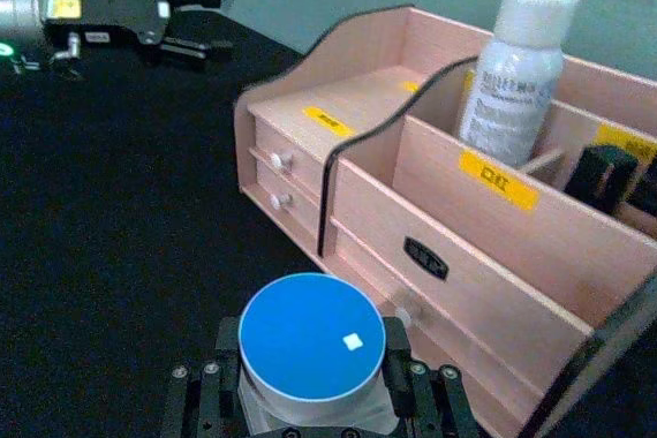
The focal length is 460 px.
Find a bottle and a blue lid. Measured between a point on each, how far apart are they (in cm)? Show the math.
Bottle: pixel (521, 61), depth: about 23.8 cm
Blue lid: pixel (311, 332), depth: about 14.3 cm
Gap in the image plane: about 16.2 cm
Depth gap = 23.8 - 14.3 = 9.5 cm
Total distance = sqrt(gap in the image plane^2 + depth gap^2) = sqrt(16.2^2 + 9.5^2) = 18.8 cm
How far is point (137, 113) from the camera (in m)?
0.528
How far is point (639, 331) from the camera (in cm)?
25.3
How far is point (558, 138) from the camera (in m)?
0.282
